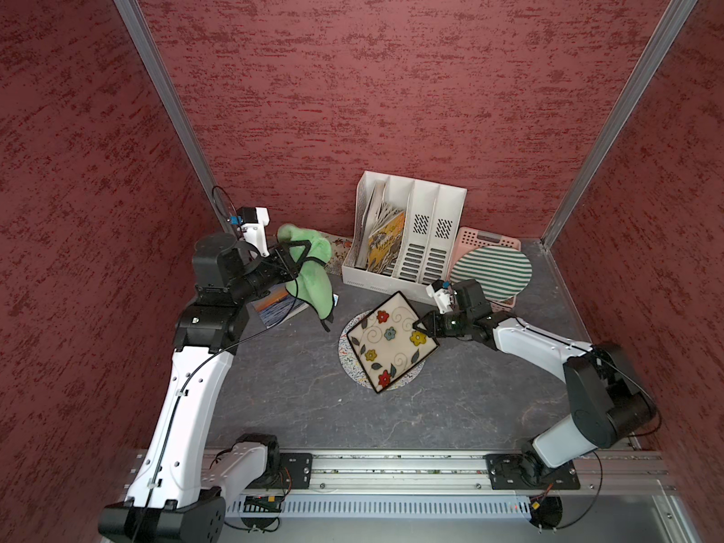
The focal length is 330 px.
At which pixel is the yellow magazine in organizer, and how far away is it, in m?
(383, 245), 1.011 m
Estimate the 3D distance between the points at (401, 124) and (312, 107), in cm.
24.7
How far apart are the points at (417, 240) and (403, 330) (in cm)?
41.6
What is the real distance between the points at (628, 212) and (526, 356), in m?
0.589
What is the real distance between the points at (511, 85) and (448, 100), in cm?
16.1
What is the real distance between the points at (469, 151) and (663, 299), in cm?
62.0
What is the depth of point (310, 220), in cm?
120.4
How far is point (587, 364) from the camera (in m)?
0.470
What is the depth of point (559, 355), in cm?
51.2
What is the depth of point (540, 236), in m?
1.269
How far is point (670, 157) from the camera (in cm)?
75.6
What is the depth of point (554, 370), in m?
0.533
